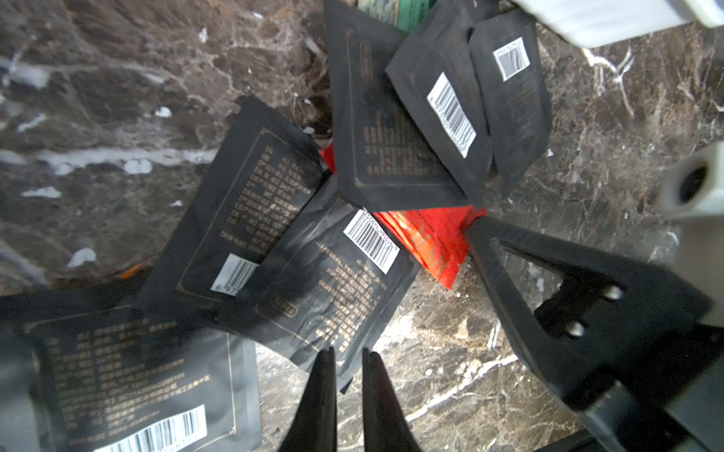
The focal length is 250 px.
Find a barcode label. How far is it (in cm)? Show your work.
Position in the image: (365, 232)
Opposite edges: (363, 251), (383, 231)
Size in pixels = √((383 - 363)² + (251 - 231)²) = 28 px
Physical size ≈ 1.6 cm
Distance from the camera = focal length × physical size / size in pixels = 250 × 1.6 / 28 = 14.3 cm
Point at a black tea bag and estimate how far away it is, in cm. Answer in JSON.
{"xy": [393, 173], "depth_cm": 11.1}
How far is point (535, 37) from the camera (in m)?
0.161
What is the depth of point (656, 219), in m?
0.286
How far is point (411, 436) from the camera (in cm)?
6.0
